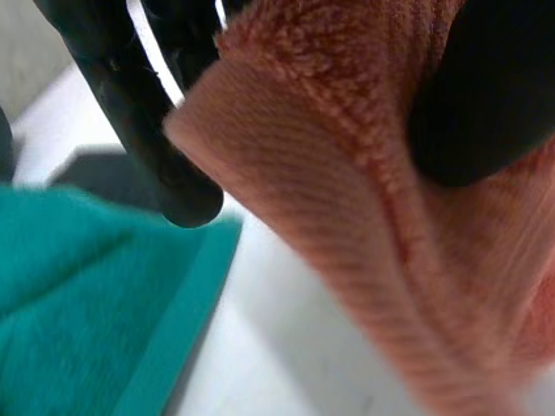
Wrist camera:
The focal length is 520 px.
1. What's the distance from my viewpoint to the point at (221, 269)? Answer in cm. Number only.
26.0
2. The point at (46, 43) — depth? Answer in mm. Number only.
628
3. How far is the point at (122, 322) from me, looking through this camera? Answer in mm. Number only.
235
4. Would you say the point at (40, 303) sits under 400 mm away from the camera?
Yes
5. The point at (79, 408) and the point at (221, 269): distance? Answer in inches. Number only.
3.4
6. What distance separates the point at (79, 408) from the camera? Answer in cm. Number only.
21.2
